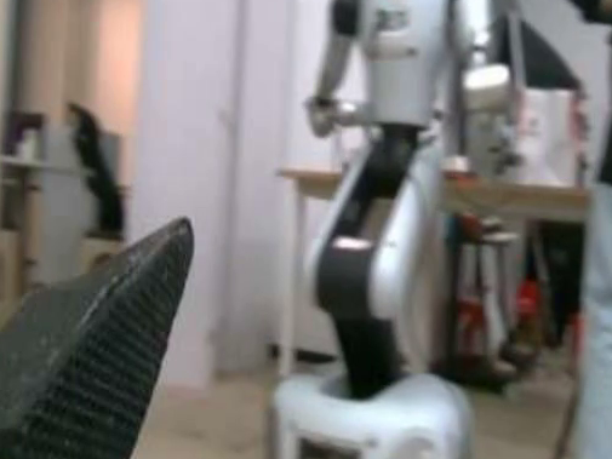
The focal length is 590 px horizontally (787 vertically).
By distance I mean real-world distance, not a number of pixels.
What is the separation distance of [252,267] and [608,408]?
1.844 meters

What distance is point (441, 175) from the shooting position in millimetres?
1719

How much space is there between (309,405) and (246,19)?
64.47 inches

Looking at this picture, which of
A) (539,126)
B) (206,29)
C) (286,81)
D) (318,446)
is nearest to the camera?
(318,446)

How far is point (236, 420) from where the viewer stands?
210.1cm

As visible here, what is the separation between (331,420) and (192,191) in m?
1.309

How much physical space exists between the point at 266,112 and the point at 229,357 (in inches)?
35.01

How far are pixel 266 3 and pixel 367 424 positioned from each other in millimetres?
1882

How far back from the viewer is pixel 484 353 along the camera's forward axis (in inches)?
111.17

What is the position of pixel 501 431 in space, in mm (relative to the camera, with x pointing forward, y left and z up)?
(2135, -736, -575)

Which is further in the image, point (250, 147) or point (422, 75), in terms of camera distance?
point (250, 147)

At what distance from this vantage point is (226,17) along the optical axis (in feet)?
8.343

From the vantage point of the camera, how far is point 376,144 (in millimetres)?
1746

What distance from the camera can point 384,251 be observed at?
1450 millimetres

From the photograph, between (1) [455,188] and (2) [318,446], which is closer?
(2) [318,446]

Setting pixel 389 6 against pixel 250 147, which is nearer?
pixel 389 6

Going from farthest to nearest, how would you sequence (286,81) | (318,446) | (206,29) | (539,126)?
(286,81)
(206,29)
(539,126)
(318,446)

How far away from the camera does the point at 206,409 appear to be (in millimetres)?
2197

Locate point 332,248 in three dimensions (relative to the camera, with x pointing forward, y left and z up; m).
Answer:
(1.495, -0.072, -0.037)

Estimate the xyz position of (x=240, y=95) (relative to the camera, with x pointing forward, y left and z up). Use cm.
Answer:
(272.7, 28.1, 45.3)

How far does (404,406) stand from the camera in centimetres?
143.9

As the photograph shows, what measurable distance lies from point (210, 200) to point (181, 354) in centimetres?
48.2

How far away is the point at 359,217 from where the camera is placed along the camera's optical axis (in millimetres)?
1689
